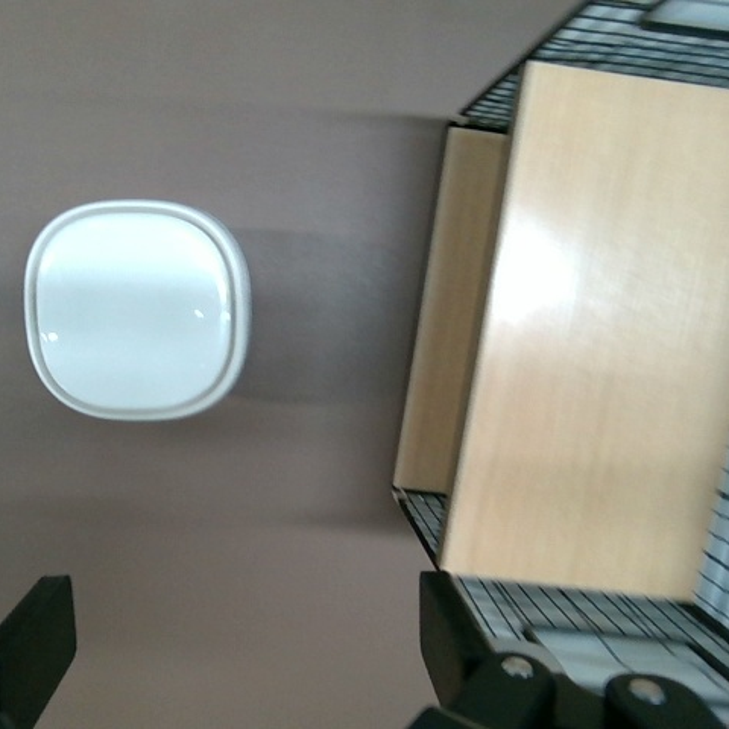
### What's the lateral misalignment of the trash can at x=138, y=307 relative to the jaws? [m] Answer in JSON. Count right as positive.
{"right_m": -0.080}

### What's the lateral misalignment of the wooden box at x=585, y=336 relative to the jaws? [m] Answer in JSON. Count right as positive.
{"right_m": 0.173}

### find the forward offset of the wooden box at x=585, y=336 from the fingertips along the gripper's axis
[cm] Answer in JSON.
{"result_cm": 17.6}

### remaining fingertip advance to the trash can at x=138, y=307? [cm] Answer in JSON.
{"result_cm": 19.8}

